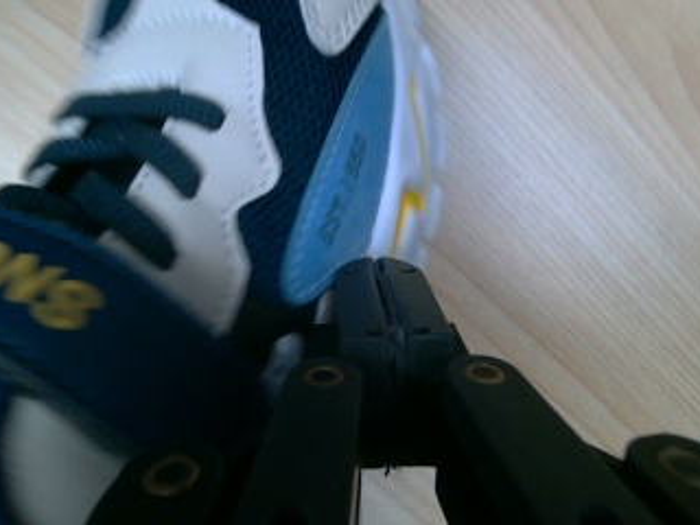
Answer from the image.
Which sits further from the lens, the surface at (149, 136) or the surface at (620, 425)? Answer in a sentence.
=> Checking the surface at (620, 425) against the surface at (149, 136), the farther from the camera turns out to be the surface at (620, 425).
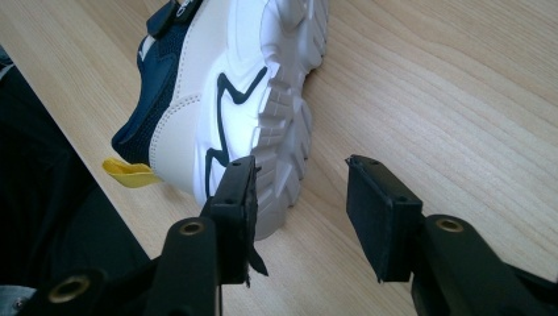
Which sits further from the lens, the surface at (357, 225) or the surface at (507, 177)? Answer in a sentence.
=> Checking the surface at (507, 177) against the surface at (357, 225), the farther from the camera turns out to be the surface at (507, 177).
